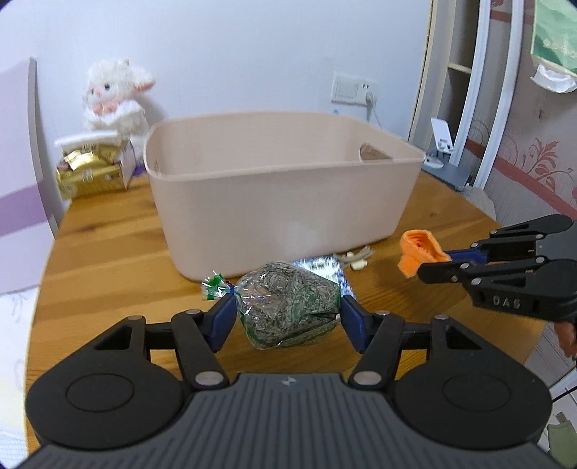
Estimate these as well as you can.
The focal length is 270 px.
Question: Point to the wall socket, then give the depth in inches. (Use 'N/A' if it's out of view.)
Answer: (353, 92), 28.9 in

Question: Find the beige bin. Give the pixel, then the depth in inches. (Use 'N/A' if it's out of view.)
Answer: (281, 202), 8.4 in

Question: What distance separates the spot at pixel (207, 42) from the camera?
Answer: It's roughly 19.2 in from the lens.

Question: Give a pixel on the gold tissue pack, and its distance along the optical axis in inches. (Use 'N/A' if it's out of view.)
Answer: (89, 177), 13.7 in

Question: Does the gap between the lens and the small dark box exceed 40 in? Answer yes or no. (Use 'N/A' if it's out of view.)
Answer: N/A

